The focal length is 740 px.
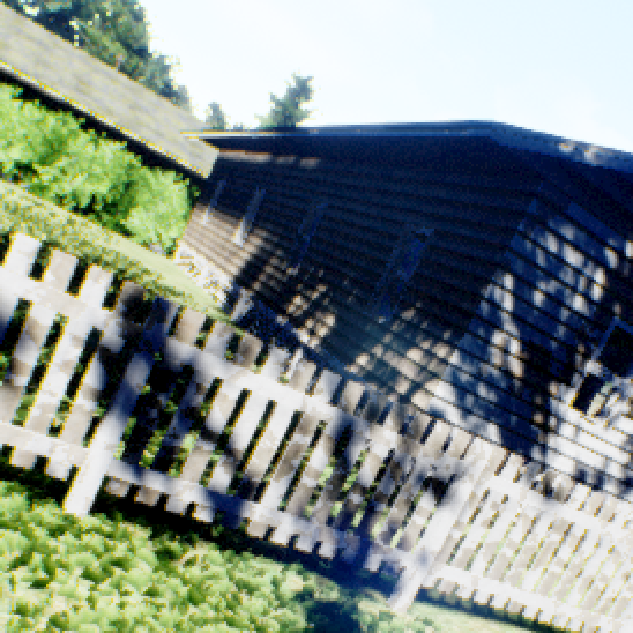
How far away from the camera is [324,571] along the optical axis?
17.7ft

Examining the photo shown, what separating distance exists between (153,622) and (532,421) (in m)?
7.67

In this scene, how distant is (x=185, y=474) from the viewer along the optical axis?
15.4 ft

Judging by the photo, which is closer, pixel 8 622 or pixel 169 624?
pixel 8 622

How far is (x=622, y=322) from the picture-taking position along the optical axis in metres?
10.3

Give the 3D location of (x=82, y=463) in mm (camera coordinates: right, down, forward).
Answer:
(-1365, 889, 4462)

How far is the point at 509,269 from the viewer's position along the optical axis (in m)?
9.60

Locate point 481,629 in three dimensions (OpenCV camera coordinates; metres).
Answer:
(1.37, 2.58, 5.65)

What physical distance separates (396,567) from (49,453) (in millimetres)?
2554

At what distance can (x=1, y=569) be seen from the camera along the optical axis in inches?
144

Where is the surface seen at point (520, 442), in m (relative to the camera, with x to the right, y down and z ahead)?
(2.95, 1.80, 10.22)

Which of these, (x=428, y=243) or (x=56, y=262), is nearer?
(x=56, y=262)

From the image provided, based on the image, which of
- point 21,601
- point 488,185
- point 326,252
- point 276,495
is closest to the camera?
point 21,601

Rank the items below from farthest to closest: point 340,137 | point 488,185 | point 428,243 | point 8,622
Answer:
1. point 340,137
2. point 428,243
3. point 488,185
4. point 8,622

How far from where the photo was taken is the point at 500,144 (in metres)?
8.65

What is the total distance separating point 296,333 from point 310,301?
75 centimetres

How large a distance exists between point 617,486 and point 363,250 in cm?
597

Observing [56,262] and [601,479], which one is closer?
[56,262]

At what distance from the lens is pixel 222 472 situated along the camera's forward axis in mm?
4779

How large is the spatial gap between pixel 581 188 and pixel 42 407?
24.8 ft

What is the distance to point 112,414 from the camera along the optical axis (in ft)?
14.5

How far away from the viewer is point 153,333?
4408 mm

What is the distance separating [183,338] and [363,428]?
132 cm
